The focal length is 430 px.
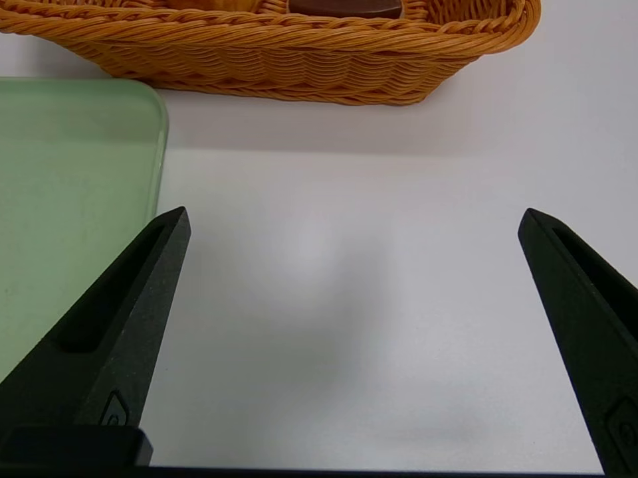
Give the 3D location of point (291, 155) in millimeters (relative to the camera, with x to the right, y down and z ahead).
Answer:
(-18, -55, 288)

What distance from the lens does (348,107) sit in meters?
0.307

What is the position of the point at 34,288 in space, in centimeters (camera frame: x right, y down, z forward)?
(-16.1, 2.8, 24.2)

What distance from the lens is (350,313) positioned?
0.802 feet

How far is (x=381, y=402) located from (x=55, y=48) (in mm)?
337

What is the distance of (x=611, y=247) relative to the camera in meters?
0.268

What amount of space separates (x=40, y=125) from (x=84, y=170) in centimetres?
5.1

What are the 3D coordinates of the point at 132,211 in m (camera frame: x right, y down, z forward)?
(-0.114, -0.017, 0.264)

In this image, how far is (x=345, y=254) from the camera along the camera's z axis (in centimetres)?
25.9

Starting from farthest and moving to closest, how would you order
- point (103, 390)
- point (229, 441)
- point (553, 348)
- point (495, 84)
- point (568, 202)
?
point (495, 84) > point (568, 202) > point (553, 348) > point (229, 441) > point (103, 390)

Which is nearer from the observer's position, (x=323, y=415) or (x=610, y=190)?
(x=323, y=415)

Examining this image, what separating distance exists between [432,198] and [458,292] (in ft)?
0.206

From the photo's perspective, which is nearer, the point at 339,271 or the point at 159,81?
the point at 339,271

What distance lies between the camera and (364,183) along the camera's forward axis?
0.280 metres

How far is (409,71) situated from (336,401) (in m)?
0.187

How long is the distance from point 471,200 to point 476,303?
0.225 ft

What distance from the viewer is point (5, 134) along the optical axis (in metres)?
0.283

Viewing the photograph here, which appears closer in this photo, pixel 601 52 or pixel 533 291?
pixel 533 291

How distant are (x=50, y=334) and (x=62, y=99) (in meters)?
0.275

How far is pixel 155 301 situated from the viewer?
99mm

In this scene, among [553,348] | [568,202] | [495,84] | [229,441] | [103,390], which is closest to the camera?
[103,390]

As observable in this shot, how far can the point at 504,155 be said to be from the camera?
0.294m

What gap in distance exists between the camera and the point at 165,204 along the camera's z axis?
270 millimetres
